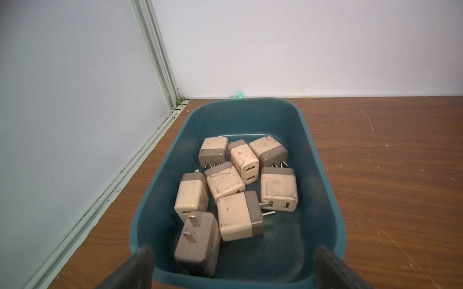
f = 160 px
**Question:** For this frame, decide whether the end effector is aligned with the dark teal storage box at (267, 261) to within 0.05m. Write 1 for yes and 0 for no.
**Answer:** 0

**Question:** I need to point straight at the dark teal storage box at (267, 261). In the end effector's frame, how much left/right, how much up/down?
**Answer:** Right by 35mm and down by 70mm.

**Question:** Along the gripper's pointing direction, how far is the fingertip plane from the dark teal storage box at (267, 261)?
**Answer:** Approximately 31mm.

